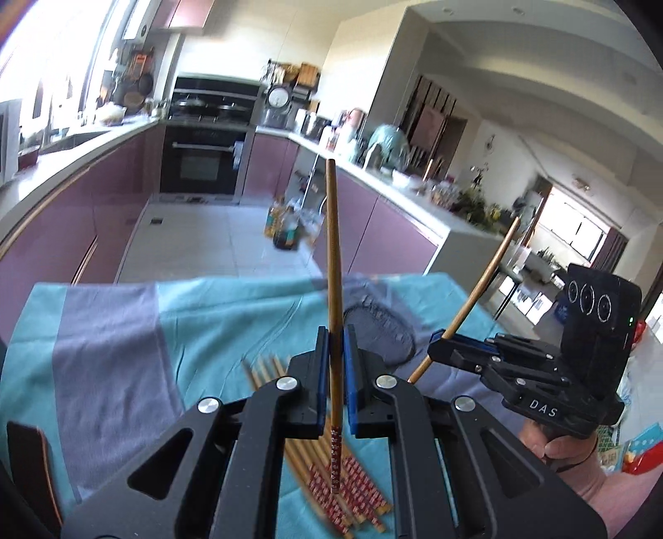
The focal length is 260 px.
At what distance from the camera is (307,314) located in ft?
1.28

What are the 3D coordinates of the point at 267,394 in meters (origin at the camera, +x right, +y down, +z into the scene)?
(-0.021, 0.040, 0.072)

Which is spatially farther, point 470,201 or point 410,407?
point 470,201

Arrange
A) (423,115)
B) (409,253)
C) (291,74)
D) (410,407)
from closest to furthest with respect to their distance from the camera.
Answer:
(410,407)
(409,253)
(291,74)
(423,115)

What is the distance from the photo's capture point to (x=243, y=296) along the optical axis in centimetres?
36.8

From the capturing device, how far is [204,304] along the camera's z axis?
0.32 meters

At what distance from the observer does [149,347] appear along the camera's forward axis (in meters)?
0.24

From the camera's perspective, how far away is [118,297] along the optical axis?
277 mm

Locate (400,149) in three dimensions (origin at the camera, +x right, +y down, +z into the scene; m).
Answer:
(0.475, -0.843, 1.626)

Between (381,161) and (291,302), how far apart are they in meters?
1.27

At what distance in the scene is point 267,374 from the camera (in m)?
0.28

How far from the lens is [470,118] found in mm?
3511

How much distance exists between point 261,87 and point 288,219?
5.029 feet

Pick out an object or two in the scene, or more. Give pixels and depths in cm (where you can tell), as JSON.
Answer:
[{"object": "black mesh holder", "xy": [385, 332]}, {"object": "counter", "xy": [207, 315], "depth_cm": 30.8}]

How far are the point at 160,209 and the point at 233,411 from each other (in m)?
2.39

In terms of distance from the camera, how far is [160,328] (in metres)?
0.26

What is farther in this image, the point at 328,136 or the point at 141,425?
the point at 328,136

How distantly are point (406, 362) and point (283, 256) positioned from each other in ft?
5.18
